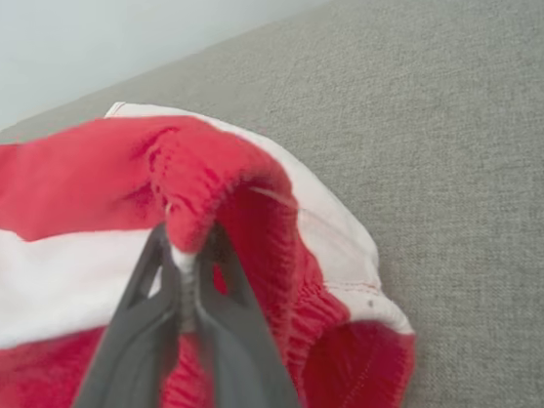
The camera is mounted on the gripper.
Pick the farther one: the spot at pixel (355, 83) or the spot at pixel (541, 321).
the spot at pixel (355, 83)
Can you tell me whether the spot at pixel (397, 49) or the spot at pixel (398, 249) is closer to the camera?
the spot at pixel (398, 249)
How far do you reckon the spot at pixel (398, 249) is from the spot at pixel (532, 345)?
~5.1 centimeters
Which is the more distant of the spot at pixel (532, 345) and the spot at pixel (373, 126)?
the spot at pixel (373, 126)
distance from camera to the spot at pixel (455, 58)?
~22.3 centimeters
